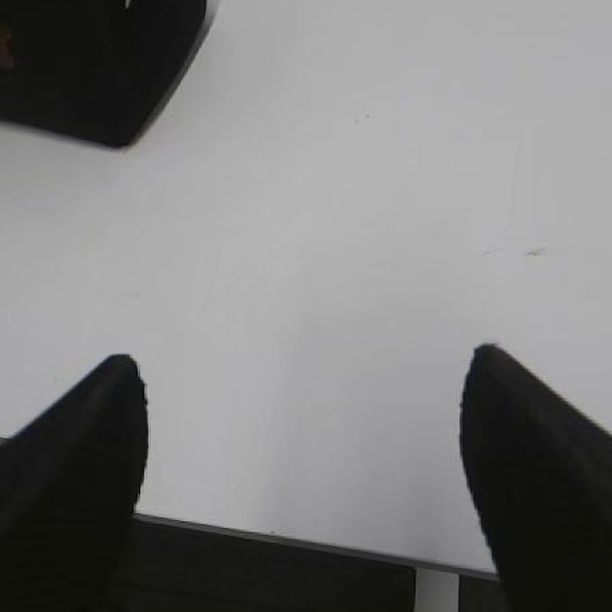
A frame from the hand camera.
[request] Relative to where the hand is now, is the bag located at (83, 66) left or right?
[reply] Left
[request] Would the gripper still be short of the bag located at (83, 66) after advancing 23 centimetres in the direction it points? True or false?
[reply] True
